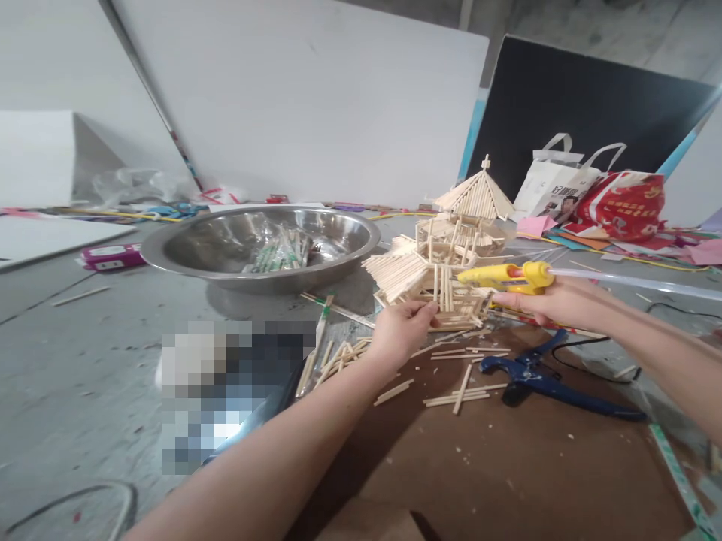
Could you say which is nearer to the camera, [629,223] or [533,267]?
[533,267]

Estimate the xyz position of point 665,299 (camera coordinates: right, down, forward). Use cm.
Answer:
(66.3, 8.9, 35.9)

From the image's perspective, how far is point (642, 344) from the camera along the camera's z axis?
13.0 cm

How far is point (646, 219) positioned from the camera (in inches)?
20.87

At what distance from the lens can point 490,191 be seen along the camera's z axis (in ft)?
1.292

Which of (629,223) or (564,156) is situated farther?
(564,156)

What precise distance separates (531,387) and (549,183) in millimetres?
778

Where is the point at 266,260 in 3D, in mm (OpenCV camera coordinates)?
(-149, -24, 473)

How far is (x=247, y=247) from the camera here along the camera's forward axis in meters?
0.506

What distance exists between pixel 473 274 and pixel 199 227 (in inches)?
16.57

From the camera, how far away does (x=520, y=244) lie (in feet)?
1.984

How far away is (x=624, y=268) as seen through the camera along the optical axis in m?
0.478

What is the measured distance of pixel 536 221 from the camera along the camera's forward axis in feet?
2.128

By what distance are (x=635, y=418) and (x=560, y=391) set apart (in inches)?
3.50

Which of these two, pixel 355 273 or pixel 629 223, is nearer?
pixel 355 273

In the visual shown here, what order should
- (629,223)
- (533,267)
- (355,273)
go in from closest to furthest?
(533,267) → (355,273) → (629,223)

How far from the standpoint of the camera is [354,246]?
50.7cm

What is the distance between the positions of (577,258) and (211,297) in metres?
0.828

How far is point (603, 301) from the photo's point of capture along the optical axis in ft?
0.486

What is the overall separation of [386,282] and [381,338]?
0.111 metres

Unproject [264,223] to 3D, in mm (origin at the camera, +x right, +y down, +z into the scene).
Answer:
(-174, -123, 539)

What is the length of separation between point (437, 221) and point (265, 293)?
368 millimetres

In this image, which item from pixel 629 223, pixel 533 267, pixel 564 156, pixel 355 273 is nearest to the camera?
pixel 533 267
